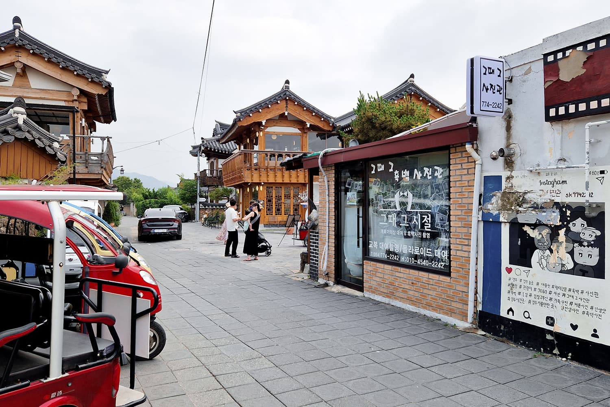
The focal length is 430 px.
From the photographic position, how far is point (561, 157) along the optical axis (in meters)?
4.32

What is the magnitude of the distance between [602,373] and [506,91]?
299 centimetres

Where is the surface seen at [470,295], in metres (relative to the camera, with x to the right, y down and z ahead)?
(2.00, 1.10, 5.24)

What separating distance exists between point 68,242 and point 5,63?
14439mm

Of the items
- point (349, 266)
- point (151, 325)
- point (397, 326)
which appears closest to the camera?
point (151, 325)

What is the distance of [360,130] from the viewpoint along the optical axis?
47.9ft

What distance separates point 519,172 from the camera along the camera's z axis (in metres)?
4.74

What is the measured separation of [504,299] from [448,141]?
1978 mm

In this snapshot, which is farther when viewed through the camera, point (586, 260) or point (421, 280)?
point (421, 280)

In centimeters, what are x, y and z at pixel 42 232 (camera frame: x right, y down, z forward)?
(-406, 44, 673)

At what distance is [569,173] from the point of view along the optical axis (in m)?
4.23

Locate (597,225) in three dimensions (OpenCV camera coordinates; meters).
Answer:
(2.69, 0.20, 4.00)

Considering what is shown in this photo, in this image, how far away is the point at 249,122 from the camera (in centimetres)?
2539

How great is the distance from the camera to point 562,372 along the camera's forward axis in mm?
4000

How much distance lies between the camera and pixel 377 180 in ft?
23.1

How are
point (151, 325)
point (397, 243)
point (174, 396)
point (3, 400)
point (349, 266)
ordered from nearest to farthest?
1. point (3, 400)
2. point (174, 396)
3. point (151, 325)
4. point (397, 243)
5. point (349, 266)

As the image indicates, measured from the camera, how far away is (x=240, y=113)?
82.2 ft

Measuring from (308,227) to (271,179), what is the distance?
16071 mm

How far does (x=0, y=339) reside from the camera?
229 cm

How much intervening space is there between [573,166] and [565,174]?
0.16 meters

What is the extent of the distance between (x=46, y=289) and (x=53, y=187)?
0.66m

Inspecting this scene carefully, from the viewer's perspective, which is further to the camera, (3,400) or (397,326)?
(397,326)

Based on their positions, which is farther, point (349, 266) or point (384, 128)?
point (384, 128)
